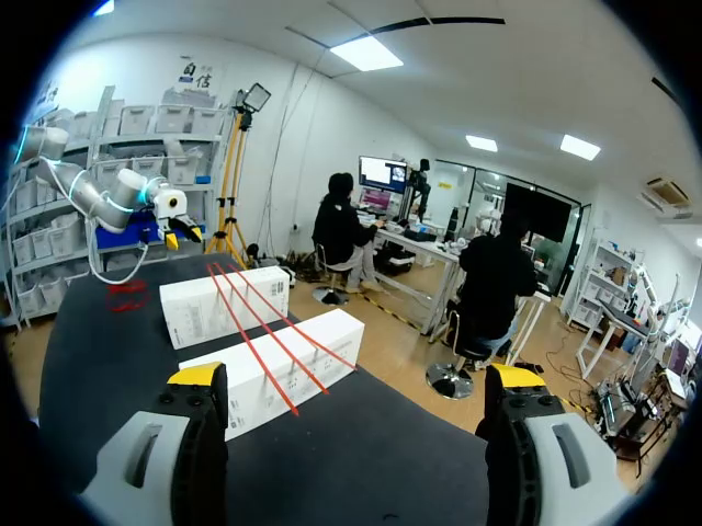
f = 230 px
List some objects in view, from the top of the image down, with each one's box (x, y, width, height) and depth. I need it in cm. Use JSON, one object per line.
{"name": "metal shelving unit", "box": [0, 85, 234, 243], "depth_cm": 164.3}
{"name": "yellow tripod", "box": [205, 110, 47, 160], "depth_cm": 175.1}
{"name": "computer monitor", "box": [359, 157, 48, 37], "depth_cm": 244.9}
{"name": "computer monitor", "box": [505, 183, 66, 59], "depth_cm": 133.7}
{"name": "white desk", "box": [376, 229, 86, 105], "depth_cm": 179.6}
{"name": "black stool", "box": [313, 244, 36, 62], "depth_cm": 227.8}
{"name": "white cardboard box", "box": [160, 267, 130, 83], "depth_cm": 33.8}
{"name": "black stool", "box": [426, 307, 65, 93], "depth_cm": 137.8}
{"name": "white cardboard box", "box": [180, 309, 184, 132], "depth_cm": 22.7}

